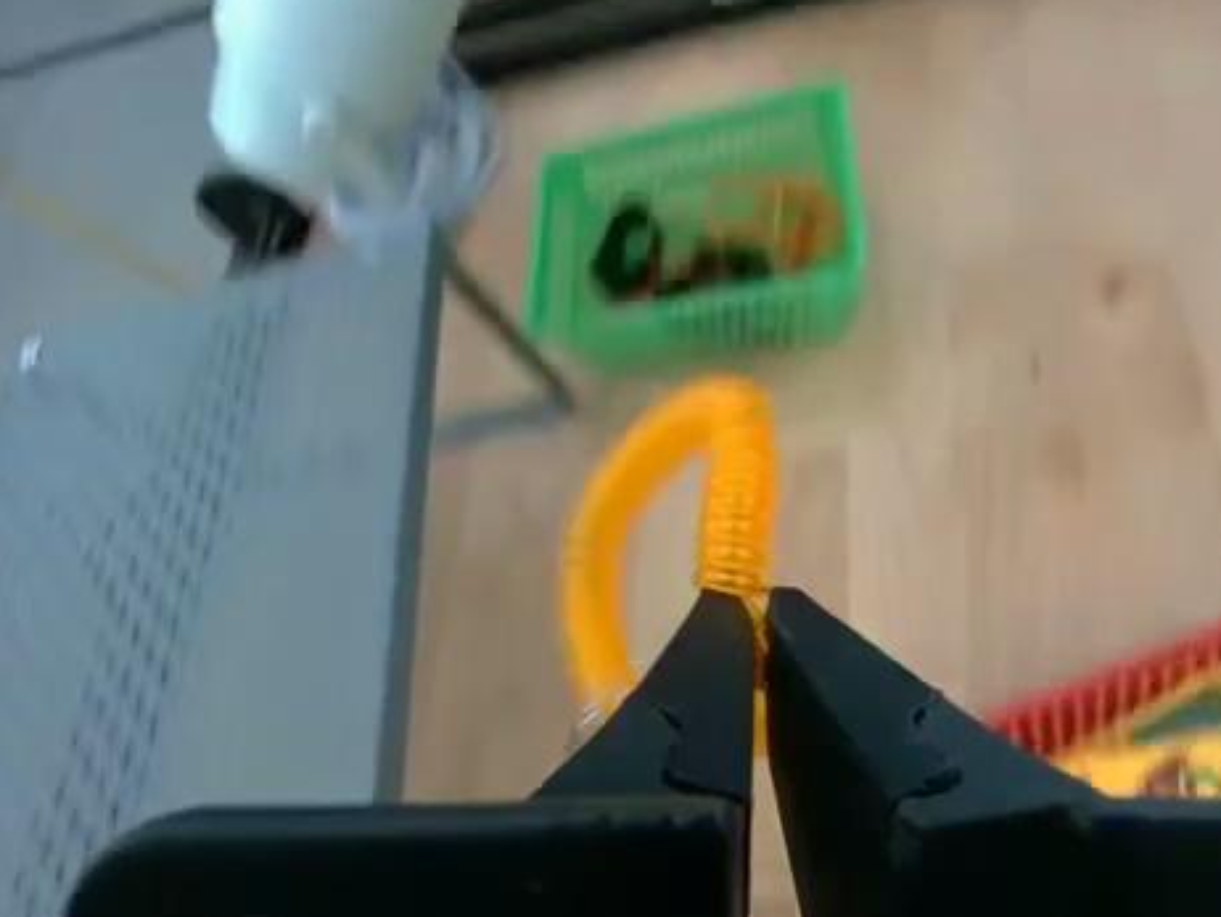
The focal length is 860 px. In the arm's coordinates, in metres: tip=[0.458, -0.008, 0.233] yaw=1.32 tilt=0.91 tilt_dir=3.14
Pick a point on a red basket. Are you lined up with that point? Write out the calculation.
Red basket: pixel (1058, 714)
Going straight down, the gripper lands at: (901, 832)
Offset right in the picture ~ 0.054 m
Offset up in the picture ~ 0.025 m
Picture right, in the arm's axes = (cos(yaw), sin(yaw)) = (cos(1.32), sin(1.32)) = (0.248, 0.969)
Picture up, in the arm's axes = (-sin(yaw), cos(yaw)) = (-0.969, 0.248)
Move = offset right * picture right + offset up * picture up = 0.054 * (0.248, 0.969) + 0.025 * (-0.969, 0.248) = (-0.011, 0.059) m
New position = tip + move = (0.458, -0.008) + (-0.011, 0.059) = (0.447, 0.051) m
Distance to move = sqrt((-0.011)**2 + 0.059**2) = 0.060 m
Lined up (within 0.02 m)? 0.060 >= 0.02, so no
